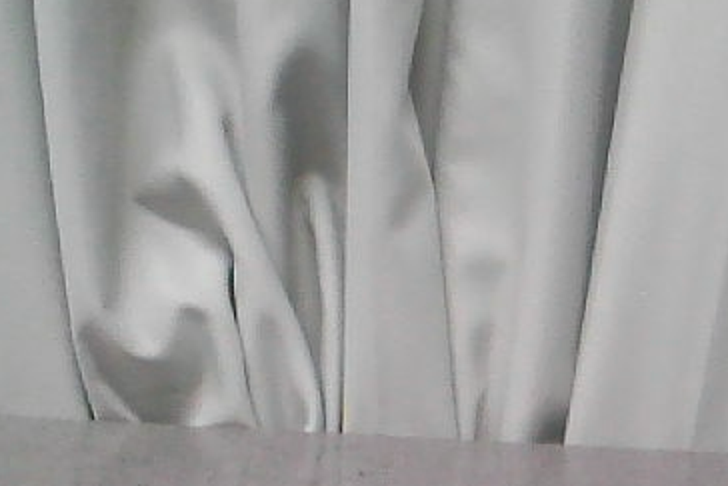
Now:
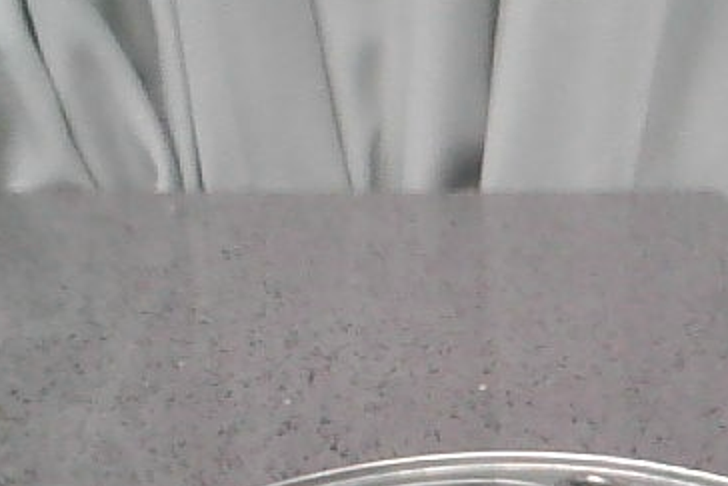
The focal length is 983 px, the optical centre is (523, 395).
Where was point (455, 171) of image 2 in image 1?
[544, 431]
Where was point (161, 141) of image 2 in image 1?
[314, 391]
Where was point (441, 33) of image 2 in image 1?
[542, 319]
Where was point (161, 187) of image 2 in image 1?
[309, 428]
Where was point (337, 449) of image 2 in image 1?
out of view
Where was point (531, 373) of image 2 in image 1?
out of view
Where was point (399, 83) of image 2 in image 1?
[505, 356]
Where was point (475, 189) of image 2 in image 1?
[560, 443]
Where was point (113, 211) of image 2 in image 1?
[270, 440]
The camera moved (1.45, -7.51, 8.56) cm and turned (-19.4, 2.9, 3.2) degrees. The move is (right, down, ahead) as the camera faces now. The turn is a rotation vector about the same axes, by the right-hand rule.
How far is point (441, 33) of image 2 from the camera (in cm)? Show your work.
In image 1: (542, 319)
Lens distortion: small
Without the rotation = (542, 319) rotated by (19.4, -2.9, -3.2) degrees = (477, -39)
Shift in y = -39 − 33 = -72 px
Pixels from centre = -39 − 395 = -434 px
Depth = (focal length × move down − pixels from centre × move ahead) / shift = (983 × (-7.51) − (-434) × 8.56) / (-72) = (-7382.33 − (-3715.04)) / (-72) = -3667.29 / (-72) = 50.9 cm
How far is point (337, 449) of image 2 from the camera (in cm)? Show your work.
In image 1: out of view, so can't triangulate
Depth ≈ 34.5 cm
